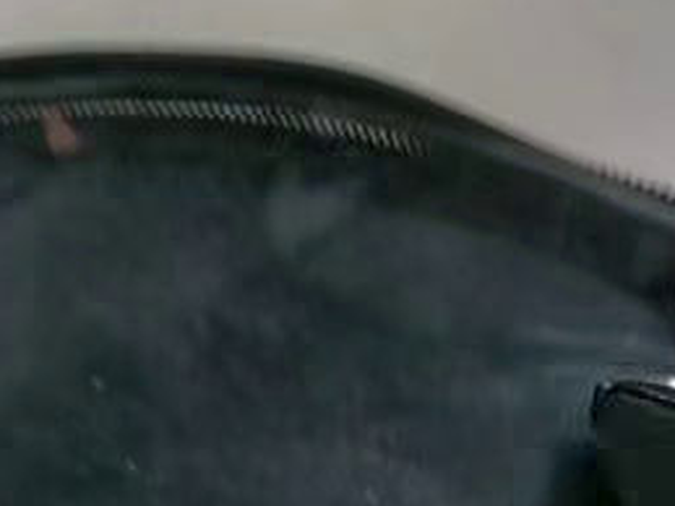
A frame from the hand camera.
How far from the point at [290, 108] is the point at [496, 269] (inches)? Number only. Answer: 1.3
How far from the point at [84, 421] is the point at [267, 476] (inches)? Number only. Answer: 0.9
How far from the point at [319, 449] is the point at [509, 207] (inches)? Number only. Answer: 1.4
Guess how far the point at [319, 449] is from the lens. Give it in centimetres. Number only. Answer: 10.9
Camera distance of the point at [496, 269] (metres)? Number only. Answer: 0.120
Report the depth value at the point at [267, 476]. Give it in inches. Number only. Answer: 4.2
